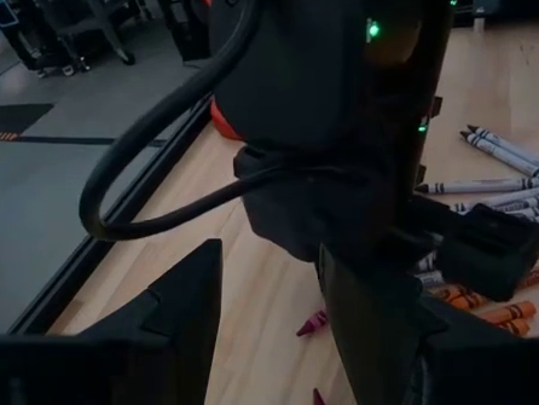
<question>If you faced the camera, which of your ears, right or left, would be nearer to the silvery grey crayon at column 510, row 158?</question>
<answer>Left.</answer>
<question>Suppose a hand presses on the camera-view left side of the silvery grey crayon at column 510, row 158 and shoves it sideways; will the silvery grey crayon at column 510, row 158 go away from the gripper or toward the gripper?</question>
<answer>Away from the gripper.</answer>
<question>If this photo were rotated 180 degrees, would the orange crayon at column 521, row 310 end up right of centre?</question>
<answer>No.</answer>
<question>Taking leftward in the camera view as positive, is the sideways position of the orange crayon at column 521, row 310 minus that of the gripper negative or positive?</question>
<answer>Negative.</answer>
